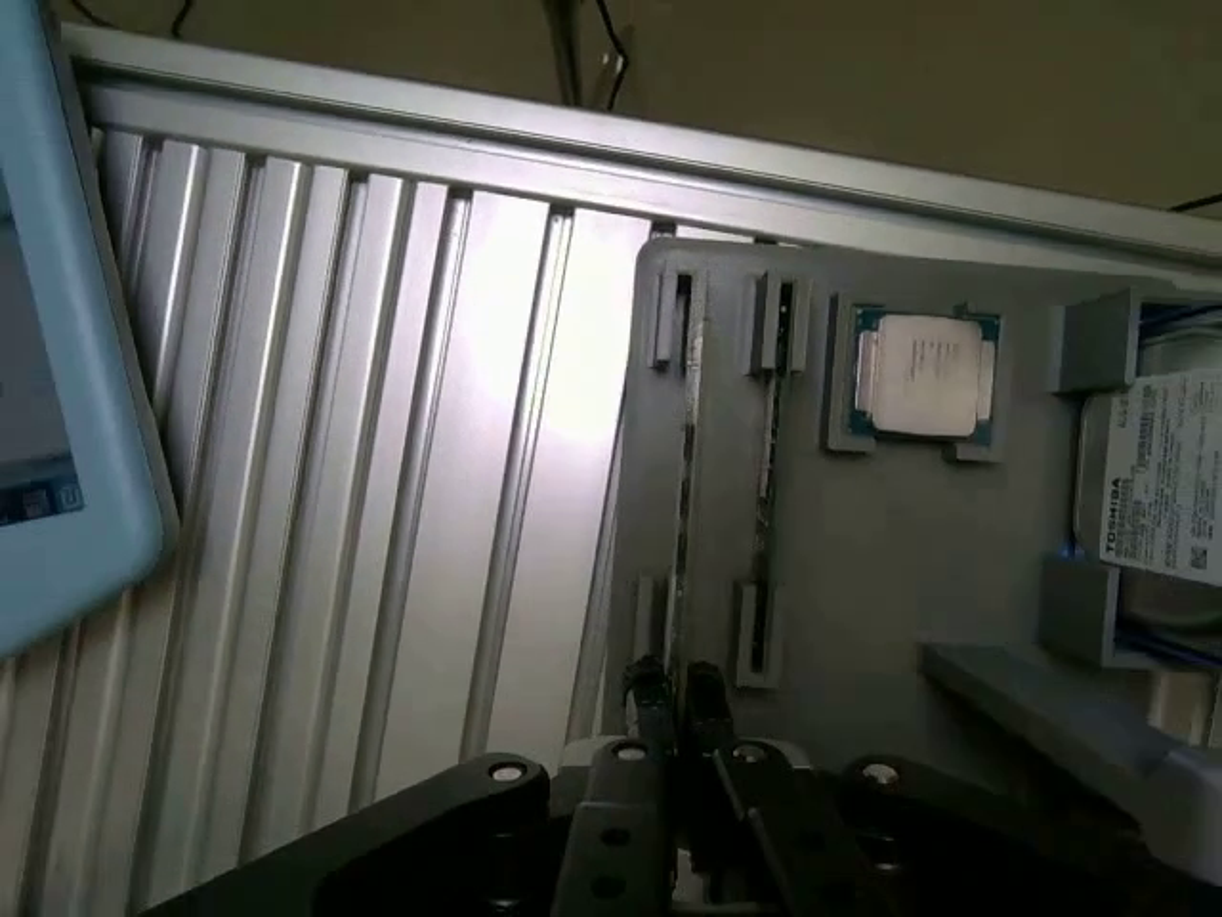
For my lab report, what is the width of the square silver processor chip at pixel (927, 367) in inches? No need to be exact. Approximately 2 inches.
